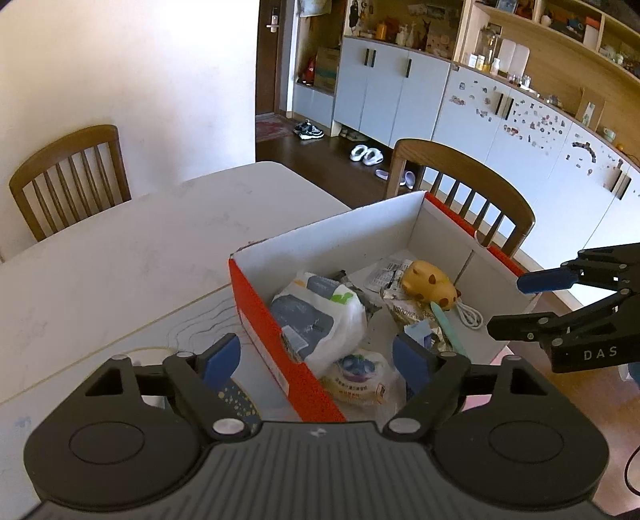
Of the two, the spot at (335, 333) and the spot at (446, 268), the one nearest the camera is the spot at (335, 333).
From the viewpoint of this photo, the spot at (520, 160) is 53.0 inches away.
The estimated depth of the spot at (441, 109) from the camera is 62.3 inches.
The spot at (322, 147) is farther from the camera than the spot at (411, 511) by 91.6 inches.
The estimated distance from the spot at (520, 160) to the spot at (446, 268) is 59.1 inches.
A string stretched from the spot at (193, 241) to the spot at (322, 147) would measure 86.0 inches.
